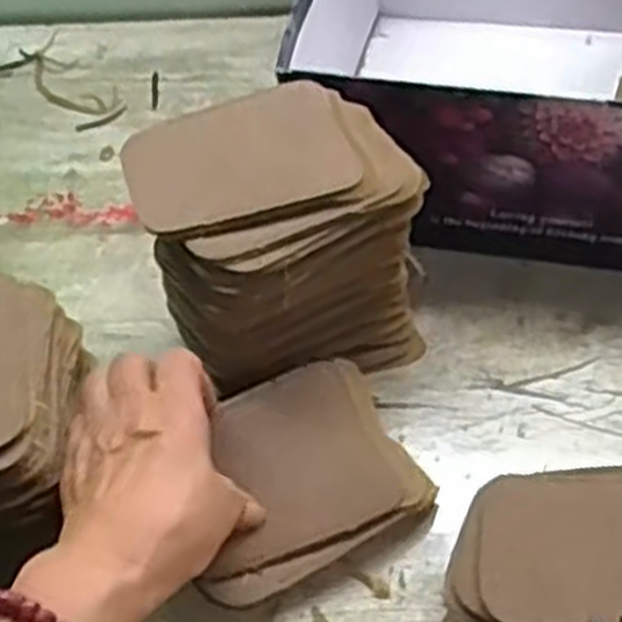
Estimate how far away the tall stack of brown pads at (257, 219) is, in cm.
54.5
